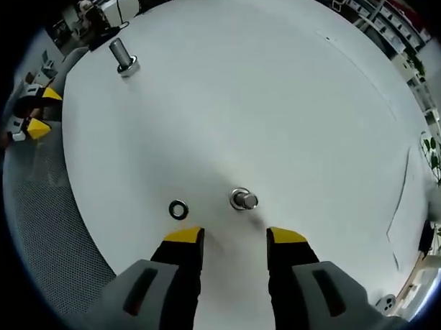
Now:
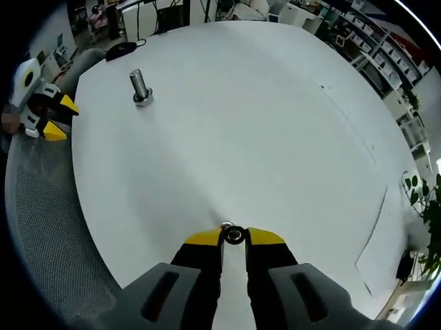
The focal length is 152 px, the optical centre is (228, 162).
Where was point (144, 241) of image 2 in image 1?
[140, 231]
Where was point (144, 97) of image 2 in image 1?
[128, 65]
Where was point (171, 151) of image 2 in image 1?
[162, 113]
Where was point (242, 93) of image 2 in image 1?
[241, 44]
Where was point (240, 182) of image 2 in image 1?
[254, 139]
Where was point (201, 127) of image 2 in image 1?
[196, 81]
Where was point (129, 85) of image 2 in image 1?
[114, 63]
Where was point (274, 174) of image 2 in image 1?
[295, 126]
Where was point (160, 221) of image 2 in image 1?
[155, 203]
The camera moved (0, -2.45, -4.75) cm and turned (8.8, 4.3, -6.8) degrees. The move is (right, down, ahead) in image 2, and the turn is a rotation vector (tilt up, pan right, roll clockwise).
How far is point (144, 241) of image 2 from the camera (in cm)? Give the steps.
In image 1: (140, 231)
Lens distortion: too large to triangulate
Depth by eye: about 15.5 cm
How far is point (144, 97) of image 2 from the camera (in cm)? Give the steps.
In image 1: (128, 65)
Lens distortion: too large to triangulate
Depth by eye: about 21.1 cm
